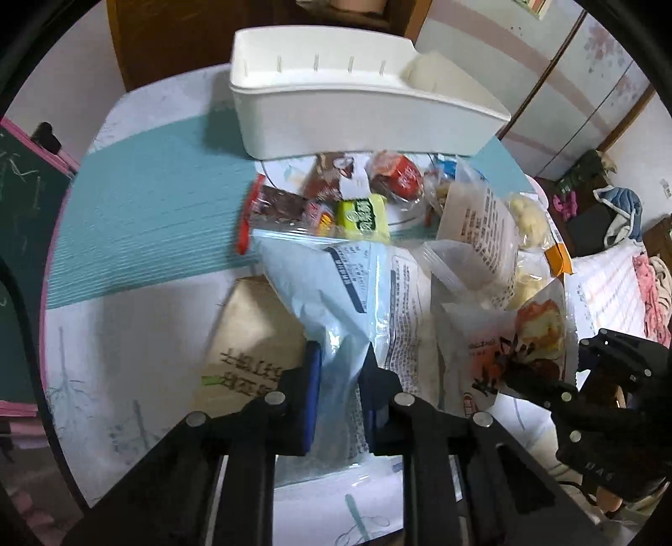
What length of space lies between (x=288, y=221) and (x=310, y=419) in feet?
0.460

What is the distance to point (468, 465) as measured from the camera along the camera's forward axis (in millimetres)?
54

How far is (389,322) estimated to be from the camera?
0.139 metres

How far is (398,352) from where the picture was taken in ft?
0.469

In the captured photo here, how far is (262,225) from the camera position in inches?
6.77

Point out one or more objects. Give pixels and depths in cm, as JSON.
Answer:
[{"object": "pale blue snack bag", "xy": [336, 303], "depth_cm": 11.8}]

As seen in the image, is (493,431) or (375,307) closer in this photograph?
(493,431)

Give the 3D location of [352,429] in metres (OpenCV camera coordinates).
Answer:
(0.008, 0.064, 0.102)

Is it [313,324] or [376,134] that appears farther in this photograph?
[376,134]

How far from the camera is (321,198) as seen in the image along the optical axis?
0.194 m

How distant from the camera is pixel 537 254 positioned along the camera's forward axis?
0.800 ft

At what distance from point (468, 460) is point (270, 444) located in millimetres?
59

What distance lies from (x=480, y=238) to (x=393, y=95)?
140mm

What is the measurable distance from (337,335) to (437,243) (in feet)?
0.308

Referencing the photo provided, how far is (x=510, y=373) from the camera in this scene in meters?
0.121

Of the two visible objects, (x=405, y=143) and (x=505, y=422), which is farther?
(x=405, y=143)

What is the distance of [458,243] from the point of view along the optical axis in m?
0.152

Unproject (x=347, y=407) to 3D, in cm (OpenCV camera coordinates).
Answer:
(0.6, 5.4, 10.4)
